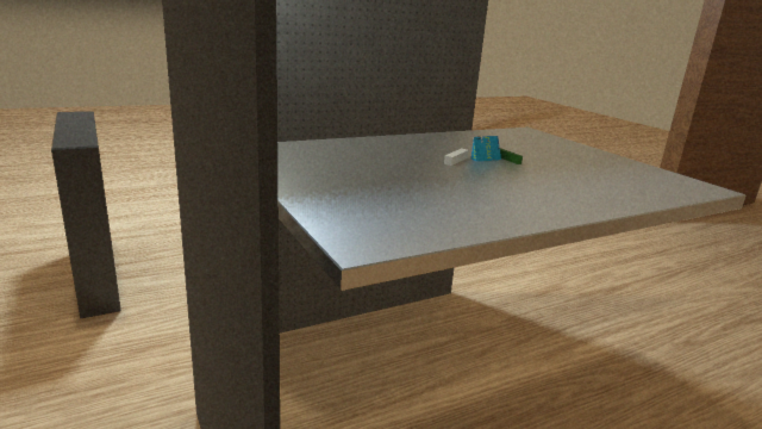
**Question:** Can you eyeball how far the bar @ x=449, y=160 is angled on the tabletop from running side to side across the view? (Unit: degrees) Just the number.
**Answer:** 57

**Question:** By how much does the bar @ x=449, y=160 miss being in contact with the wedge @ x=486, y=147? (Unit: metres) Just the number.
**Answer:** 0.008

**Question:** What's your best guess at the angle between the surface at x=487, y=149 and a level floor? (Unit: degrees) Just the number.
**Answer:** 66

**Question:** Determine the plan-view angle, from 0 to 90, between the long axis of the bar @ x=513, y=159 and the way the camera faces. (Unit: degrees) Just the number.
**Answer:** 33

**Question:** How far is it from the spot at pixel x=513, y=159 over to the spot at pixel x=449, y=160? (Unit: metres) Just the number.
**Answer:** 0.153

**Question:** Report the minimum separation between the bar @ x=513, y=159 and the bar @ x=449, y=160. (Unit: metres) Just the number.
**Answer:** 0.073

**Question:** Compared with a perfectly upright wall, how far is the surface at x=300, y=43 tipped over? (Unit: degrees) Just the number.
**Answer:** 0

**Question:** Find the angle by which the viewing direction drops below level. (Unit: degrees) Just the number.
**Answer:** 21

